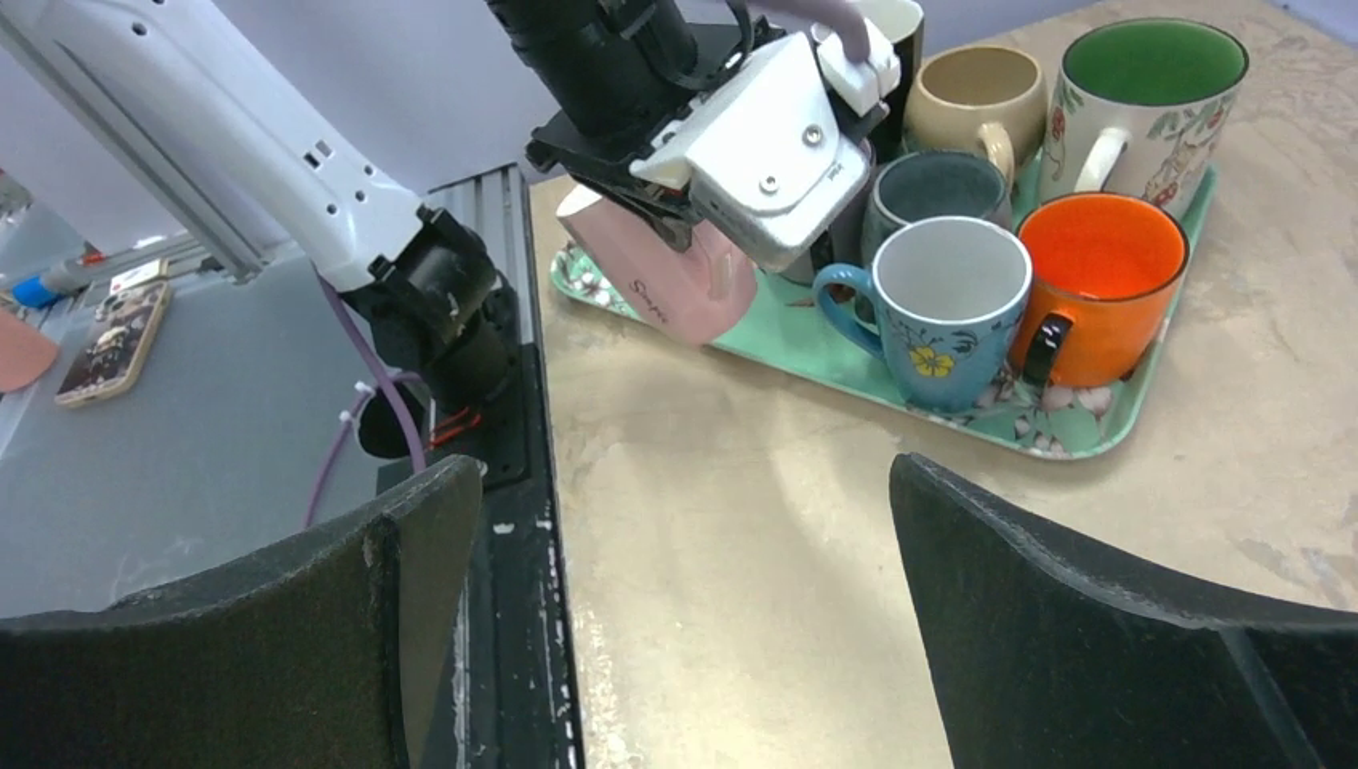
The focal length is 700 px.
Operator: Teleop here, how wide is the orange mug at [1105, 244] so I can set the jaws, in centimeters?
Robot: 7.1 cm.
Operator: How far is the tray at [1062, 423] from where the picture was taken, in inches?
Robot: 16.4 in.
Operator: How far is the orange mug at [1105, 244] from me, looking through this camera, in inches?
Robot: 16.3 in.
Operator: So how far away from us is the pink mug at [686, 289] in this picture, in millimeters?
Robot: 395 mm.
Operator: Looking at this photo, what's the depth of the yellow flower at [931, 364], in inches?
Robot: 15.1 in.
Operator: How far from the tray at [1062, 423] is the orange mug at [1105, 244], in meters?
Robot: 0.110 m.
